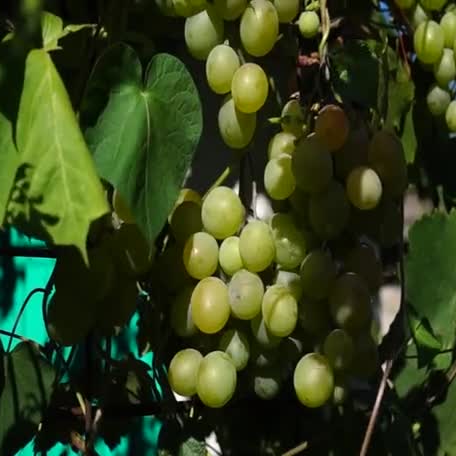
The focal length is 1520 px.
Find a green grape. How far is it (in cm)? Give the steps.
Pixel: (388, 162)
Endpoints: (380, 130), (397, 197)
Size in the image = sqrt((397 - 380)^2 + (197 - 130)^2) = 69 px
True size: about 2.8 cm
Distance from the camera = focal length * true size / size in the image = 1520 * 2.8 / 69 = 61.7 cm
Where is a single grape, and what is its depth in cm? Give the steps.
Pixel: (312, 165)
Endpoints: (310, 134), (314, 192)
Size in the image = sqrt((314 - 310)^2 + (192 - 134)^2) = 58 px
True size: about 2.3 cm
Distance from the camera = focal length * true size / size in the image = 1520 * 2.3 / 58 = 60.3 cm
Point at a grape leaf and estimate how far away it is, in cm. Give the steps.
Pixel: (53, 162)
Endpoints: (37, 50), (85, 258)
Size in the image = sqrt((85 - 37)^2 + (258 - 50)^2) = 213 px
True size: about 6.8 cm
Distance from the camera = focal length * true size / size in the image = 1520 * 6.8 / 213 = 48.5 cm
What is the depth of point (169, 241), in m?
0.628
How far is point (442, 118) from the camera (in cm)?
76.0
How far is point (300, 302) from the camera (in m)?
0.614
